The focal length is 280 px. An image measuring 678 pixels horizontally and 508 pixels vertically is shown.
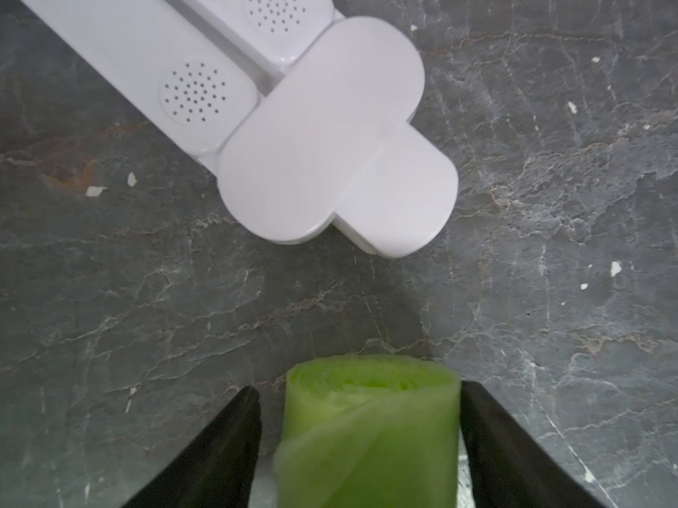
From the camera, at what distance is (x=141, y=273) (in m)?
0.117

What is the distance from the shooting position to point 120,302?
0.116 meters

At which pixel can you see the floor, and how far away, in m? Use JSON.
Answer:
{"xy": [614, 263], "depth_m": 0.113}

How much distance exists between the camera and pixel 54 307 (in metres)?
0.116

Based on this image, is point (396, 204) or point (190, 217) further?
point (190, 217)

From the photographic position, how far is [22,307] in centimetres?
11.7

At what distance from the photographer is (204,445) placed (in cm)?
7.5

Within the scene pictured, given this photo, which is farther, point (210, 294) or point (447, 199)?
point (210, 294)

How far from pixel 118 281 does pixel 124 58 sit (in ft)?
0.242

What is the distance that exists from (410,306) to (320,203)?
54 millimetres

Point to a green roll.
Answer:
(368,434)

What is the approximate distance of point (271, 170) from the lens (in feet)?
0.299

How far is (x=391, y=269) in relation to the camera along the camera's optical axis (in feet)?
0.377

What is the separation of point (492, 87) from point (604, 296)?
9.8 centimetres

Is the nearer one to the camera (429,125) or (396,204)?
(396,204)

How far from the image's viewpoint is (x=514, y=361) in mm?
111

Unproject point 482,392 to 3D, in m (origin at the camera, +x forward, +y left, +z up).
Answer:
(0.089, -0.046, -0.041)

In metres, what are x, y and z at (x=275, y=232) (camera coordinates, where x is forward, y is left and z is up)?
(0.089, 0.019, 0.006)
